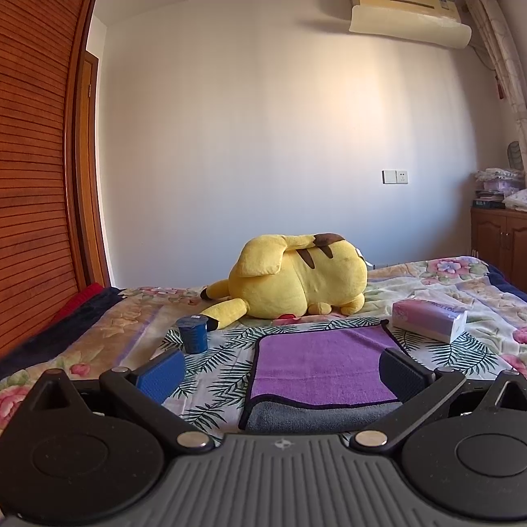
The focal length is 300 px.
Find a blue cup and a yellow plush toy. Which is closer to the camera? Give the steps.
Blue cup: at (192, 333), depth ≈ 55.5 cm
Yellow plush toy: at (302, 276), depth ≈ 77.6 cm
Compare the depths: 55.5 < 77.6
Closer to the camera: blue cup
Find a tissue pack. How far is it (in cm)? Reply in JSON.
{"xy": [429, 318], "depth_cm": 54.8}
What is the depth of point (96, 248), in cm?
159.3
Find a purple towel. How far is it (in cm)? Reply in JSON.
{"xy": [322, 367], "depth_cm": 48.9}
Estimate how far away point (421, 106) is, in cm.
153.5
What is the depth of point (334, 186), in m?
1.674
